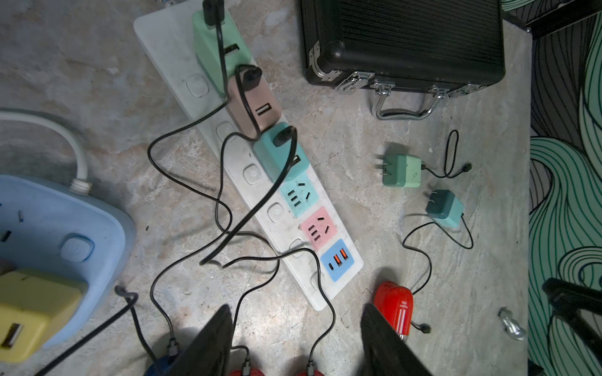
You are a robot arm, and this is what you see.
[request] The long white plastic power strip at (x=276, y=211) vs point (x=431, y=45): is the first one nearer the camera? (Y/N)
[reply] Y
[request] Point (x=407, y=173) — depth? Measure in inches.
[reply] Roughly 11.0 in
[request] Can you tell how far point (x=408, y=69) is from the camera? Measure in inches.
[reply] Roughly 9.2 in
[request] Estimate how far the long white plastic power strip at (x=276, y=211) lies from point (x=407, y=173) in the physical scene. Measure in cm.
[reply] Roughly 18.7 cm
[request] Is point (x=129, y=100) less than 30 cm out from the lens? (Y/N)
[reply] Y
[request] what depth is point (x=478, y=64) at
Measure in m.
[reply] Roughly 0.274 m
